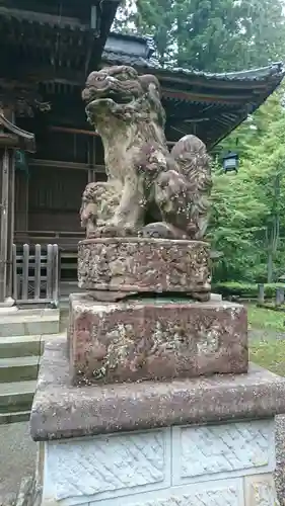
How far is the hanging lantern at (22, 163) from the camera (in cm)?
513.3
